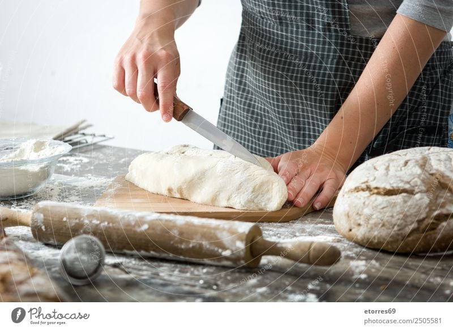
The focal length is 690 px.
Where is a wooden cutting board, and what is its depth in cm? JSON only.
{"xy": [188, 207], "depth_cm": 110.8}
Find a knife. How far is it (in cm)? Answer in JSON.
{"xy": [208, 129], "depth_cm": 112.9}
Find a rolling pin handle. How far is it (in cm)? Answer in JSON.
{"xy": [298, 250], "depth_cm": 89.8}
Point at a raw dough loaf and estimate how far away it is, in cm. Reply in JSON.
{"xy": [209, 178], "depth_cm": 112.9}
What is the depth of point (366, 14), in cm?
122.3
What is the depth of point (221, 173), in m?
1.126
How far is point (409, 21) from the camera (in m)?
1.112
